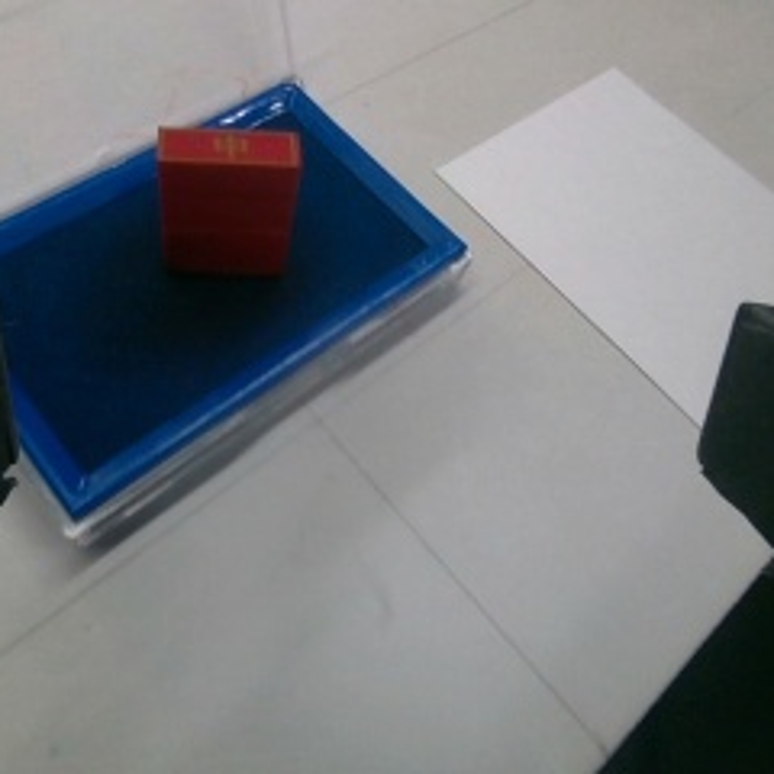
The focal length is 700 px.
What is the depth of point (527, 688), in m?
0.167
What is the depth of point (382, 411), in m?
0.195
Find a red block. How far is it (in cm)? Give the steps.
Position in the image: (227, 169)
Edges: (230, 130), (230, 272)
Size in the image = 272 − 130 = 142 px
Real size ≈ 3.7 cm
Depth = focal length × real size / size in the image = 700 × 3.7 / 142 = 18.2 cm
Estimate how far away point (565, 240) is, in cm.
23.2
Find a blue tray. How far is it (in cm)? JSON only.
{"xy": [149, 349], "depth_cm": 18.0}
